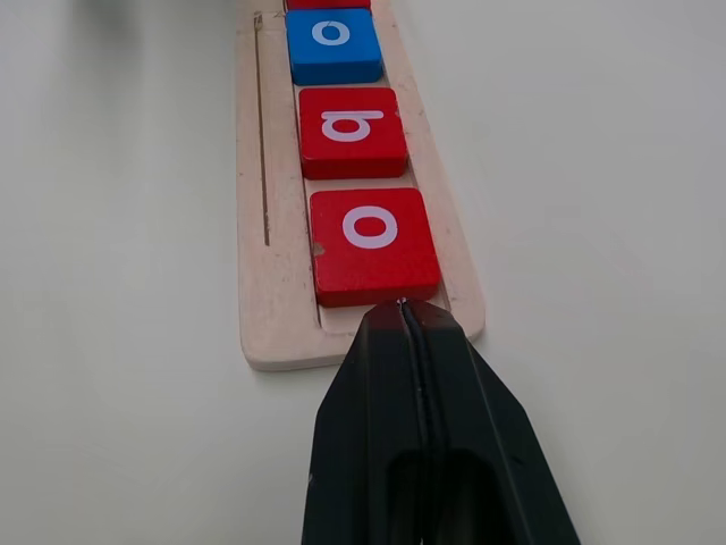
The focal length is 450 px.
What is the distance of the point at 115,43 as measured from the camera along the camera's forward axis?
0.549 ft

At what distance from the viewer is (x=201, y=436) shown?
0.341 feet

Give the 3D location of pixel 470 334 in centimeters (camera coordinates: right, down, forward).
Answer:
(3.0, 1.6, 11.6)

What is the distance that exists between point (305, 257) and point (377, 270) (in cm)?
2.1

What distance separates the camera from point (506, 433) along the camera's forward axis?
2.43 inches

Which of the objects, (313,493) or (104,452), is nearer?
(313,493)

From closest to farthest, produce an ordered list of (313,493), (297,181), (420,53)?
(313,493) < (297,181) < (420,53)

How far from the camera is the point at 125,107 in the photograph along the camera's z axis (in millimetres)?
152

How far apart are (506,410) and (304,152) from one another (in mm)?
95

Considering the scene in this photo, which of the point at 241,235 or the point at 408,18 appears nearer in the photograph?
the point at 241,235

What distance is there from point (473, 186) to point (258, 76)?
3.32 inches

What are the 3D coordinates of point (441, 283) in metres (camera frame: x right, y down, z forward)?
(0.023, 0.003, 0.122)

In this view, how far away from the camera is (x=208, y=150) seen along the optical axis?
14.7 centimetres

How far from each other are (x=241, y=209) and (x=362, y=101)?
54mm

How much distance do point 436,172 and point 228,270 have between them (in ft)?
0.232

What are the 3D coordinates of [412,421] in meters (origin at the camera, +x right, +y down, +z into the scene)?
(0.008, 0.020, 0.060)

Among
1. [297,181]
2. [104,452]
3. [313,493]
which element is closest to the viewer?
[313,493]

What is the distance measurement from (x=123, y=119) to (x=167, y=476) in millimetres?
116

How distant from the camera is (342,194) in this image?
0.127 m

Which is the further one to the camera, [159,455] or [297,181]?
[297,181]

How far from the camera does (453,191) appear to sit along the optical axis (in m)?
0.148

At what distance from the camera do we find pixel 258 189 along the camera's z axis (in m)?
0.132

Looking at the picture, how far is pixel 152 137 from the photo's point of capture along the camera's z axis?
0.147 metres
